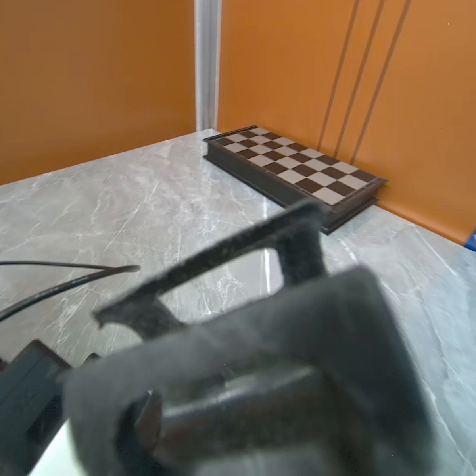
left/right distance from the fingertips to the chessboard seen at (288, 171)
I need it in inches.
Should be 5.0 inches to the right.
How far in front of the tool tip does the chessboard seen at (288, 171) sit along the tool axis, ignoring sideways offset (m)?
About 0.398 meters along the axis.
